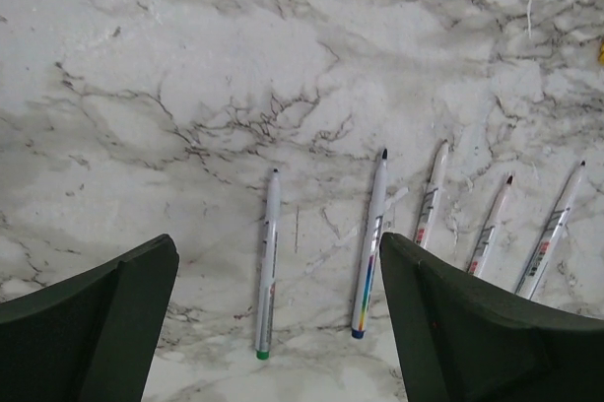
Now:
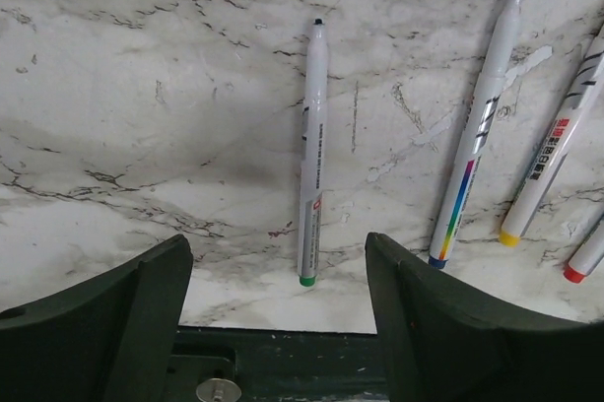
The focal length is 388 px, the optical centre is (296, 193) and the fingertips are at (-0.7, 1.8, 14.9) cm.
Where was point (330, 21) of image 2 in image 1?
[281, 170]
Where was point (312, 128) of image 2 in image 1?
[271, 235]
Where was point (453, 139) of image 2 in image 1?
[359, 242]
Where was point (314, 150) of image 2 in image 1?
[271, 250]
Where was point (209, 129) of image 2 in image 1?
[198, 236]
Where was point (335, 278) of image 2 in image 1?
[283, 354]
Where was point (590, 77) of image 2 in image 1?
[430, 204]
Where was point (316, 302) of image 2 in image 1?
[268, 379]
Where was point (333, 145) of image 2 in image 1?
[283, 247]
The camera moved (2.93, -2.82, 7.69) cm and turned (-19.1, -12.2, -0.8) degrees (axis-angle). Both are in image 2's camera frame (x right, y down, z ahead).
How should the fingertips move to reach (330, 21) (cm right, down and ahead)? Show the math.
Match in image 1: (281, 170)
Lens distortion: small
Corrected for the turn = (281, 170) rotated by (19.1, 12.2, 0.8) degrees = (369, 31)
Disparity in x = 369 - 330 = 39 px
Pixels from centre = 369 - 296 = 73 px
Depth = (focal length · move right - pixels from centre · move ahead) / disparity = (388 · 2.93 - 73 · 7.69) / 39 = (1136.84 - 561.37) / 39 = 575.47 / 39 = 14.8 cm
Right of the camera = (x - centre x) · depth / focal length = (330 - 296) · 14.8 / 388 = 1.3 cm
Down from the camera = (y - centre y) · depth / focal length = (21 - 193) · 14.8 / 388 = -6.6 cm
Offset = (right, down, depth) - fingertips = (1.3, -6.6, 14.8) - (-0.7, 1.8, 14.9) = (2.0, -8.4, -0.1) cm
Between the fingers? no
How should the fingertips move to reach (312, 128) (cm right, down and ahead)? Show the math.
Match in image 1: (271, 235)
Lens distortion: small
Corrected for the turn = (271, 235) rotated by (19.1, 12.2, 0.8) degrees = (356, 103)
Disparity in x = 356 - 312 = 44 px
Pixels from centre = 356 - 296 = 60 px
Depth = (focal length · move right - pixels from centre · move ahead) / disparity = (388 · 2.93 - 60 · 7.69) / 44 = (1136.84 - 461.4) / 44 = 675.44 / 44 = 15.4 cm
Right of the camera = (x - centre x) · depth / focal length = (312 - 296) · 15.4 / 388 = 0.6 cm
Down from the camera = (y - centre y) · depth / focal length = (128 - 193) · 15.4 / 388 = -2.6 cm
Offset = (right, down, depth) - fingertips = (0.6, -2.6, 15.4) - (-0.7, 1.8, 14.9) = (1.3, -4.4, 0.5) cm
Between the fingers? no
